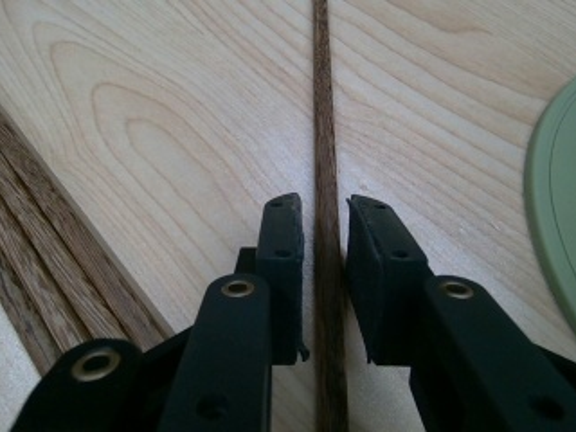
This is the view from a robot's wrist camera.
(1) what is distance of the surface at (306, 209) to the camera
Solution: Roughly 11.5 centimeters from the viewpoint.
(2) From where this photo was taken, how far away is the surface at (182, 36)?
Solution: Approximately 15.2 centimeters.
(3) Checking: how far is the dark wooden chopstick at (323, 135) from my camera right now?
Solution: Maybe 13.1 centimeters.
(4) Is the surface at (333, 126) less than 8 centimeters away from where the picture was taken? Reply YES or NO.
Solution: NO
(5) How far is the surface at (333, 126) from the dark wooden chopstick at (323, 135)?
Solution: Approximately 0.5 centimeters.
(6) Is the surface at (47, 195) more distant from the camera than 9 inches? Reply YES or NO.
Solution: NO
